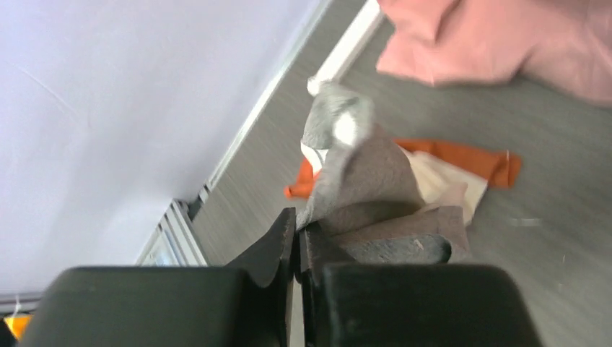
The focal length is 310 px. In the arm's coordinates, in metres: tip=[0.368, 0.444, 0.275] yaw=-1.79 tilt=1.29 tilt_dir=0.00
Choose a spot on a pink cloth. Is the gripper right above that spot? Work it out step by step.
Pink cloth: pixel (478, 41)
Spot straight below the gripper: (436, 255)
Gap right in the picture ≈ 0.086 m
Gap up in the picture ≈ 0.202 m
Picture right, in the arm's axes = (cos(yaw), sin(yaw)) = (cos(-1.79), sin(-1.79)) = (-0.217, -0.976)
Picture up, in the arm's axes = (-sin(yaw), cos(yaw)) = (0.976, -0.217)
Move = gap right × picture right + gap up × picture up = 0.086 × (-0.217, -0.976) + 0.202 × (0.976, -0.217) = (0.178, -0.128) m
New position = tip + move = (0.368, 0.444) + (0.178, -0.128) = (0.546, 0.316) m
Length of the move = √(0.178² + (-0.128)²) = 0.219 m
Lined up (within 0.02 m)? 0.219 ≥ 0.02, so no
